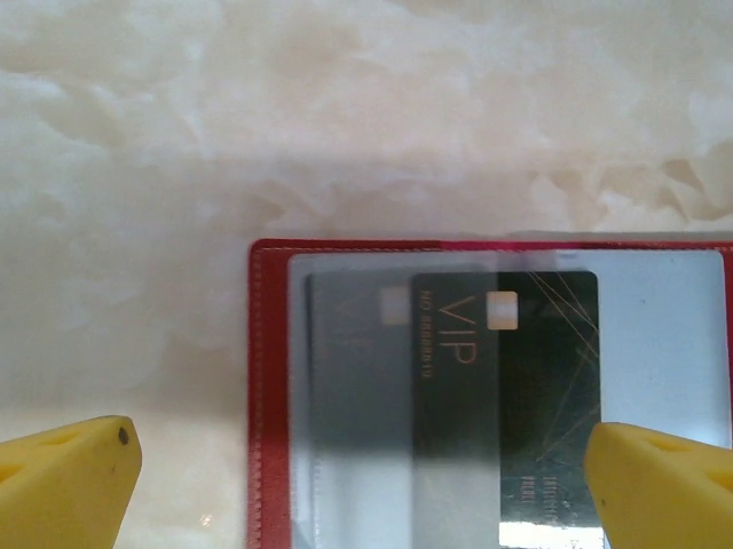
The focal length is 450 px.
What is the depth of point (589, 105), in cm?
14.4
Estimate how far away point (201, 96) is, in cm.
14.2
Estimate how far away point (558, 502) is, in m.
0.131
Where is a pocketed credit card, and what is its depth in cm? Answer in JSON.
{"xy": [507, 365], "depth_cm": 13.1}
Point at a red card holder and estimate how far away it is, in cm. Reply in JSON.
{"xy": [268, 451], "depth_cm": 13.8}
